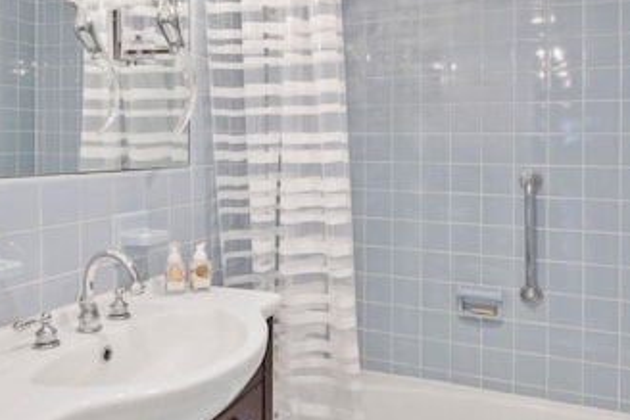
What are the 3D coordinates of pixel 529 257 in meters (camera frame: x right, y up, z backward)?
(0.82, -0.18, -2.33)

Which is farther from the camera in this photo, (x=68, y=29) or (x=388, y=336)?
(x=388, y=336)

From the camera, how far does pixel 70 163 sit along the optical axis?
145 centimetres

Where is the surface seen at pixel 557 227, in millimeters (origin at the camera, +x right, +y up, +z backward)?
(927, -57, -2323)

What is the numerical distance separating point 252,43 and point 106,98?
1.89ft

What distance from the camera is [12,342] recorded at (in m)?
1.22

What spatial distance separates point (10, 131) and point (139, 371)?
2.05ft

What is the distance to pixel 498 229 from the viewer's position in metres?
2.38

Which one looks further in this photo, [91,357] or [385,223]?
[385,223]

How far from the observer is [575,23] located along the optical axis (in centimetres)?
220

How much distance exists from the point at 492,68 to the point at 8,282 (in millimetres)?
1856

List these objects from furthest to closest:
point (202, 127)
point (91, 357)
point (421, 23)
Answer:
1. point (421, 23)
2. point (202, 127)
3. point (91, 357)

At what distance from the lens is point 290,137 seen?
1948mm

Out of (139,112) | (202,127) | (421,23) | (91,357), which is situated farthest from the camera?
(421,23)

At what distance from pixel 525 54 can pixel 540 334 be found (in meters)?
1.09

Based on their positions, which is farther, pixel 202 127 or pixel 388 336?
pixel 388 336

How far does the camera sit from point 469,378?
2510mm

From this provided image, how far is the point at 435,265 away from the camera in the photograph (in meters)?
2.50

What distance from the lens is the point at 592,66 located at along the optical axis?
2197 millimetres

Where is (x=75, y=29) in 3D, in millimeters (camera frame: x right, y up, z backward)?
(-618, 467, -1461)

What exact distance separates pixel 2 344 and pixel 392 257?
5.47ft

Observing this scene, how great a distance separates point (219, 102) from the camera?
2.00 metres

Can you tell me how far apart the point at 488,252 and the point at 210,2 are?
4.72 feet
